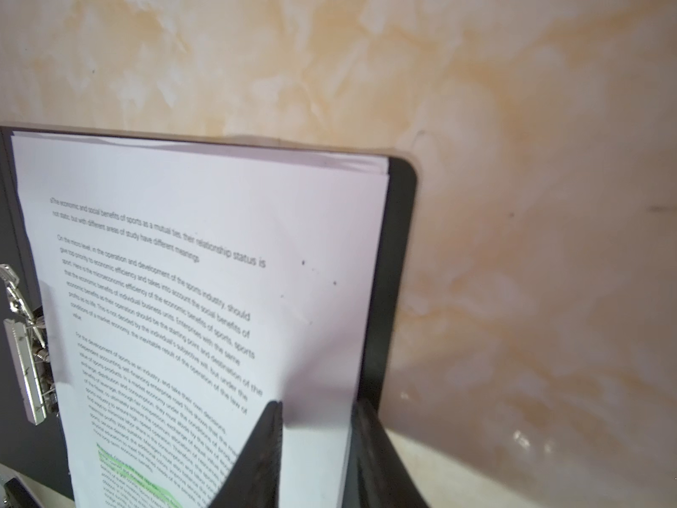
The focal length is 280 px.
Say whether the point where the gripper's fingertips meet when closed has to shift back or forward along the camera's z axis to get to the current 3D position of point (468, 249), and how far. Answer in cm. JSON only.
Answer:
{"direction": "back", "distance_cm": 1.9}

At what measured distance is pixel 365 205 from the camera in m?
0.082

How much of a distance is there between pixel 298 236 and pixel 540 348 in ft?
0.230

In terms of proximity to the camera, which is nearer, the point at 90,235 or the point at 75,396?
the point at 90,235

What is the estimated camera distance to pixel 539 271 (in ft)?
0.232

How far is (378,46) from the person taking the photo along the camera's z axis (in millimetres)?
72

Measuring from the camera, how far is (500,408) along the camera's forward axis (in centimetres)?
8.1

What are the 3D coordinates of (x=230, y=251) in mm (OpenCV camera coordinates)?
(-40, -1, 102)

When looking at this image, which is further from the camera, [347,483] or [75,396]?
[75,396]

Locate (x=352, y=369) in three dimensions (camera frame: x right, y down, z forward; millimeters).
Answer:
(4, 36, 94)

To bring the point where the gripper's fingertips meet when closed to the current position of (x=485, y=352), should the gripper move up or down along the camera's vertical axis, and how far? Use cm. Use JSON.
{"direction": "up", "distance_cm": 2.6}

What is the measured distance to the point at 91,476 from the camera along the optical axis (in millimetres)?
202

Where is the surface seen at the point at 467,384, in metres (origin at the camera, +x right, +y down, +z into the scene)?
(0.036, 0.034, 0.083)

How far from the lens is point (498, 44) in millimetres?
64

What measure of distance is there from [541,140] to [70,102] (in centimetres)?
18.4

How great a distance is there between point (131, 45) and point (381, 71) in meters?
0.100

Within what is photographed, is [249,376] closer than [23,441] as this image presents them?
Yes

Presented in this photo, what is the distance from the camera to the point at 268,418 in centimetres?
8.1

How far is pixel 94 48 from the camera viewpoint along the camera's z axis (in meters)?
0.110

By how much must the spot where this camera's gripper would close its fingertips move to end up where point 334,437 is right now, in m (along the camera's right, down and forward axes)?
(0.006, 0.012, 0.010)

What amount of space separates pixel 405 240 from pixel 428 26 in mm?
47

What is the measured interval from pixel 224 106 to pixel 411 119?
0.061 meters

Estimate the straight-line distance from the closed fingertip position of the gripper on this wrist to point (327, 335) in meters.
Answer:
0.026

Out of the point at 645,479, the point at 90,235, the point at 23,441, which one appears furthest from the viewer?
the point at 23,441

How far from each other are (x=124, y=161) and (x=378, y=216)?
111mm

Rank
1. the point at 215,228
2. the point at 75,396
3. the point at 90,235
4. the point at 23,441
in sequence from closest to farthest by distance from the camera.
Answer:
1. the point at 215,228
2. the point at 90,235
3. the point at 75,396
4. the point at 23,441

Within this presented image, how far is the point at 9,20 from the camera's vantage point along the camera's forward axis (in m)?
0.129
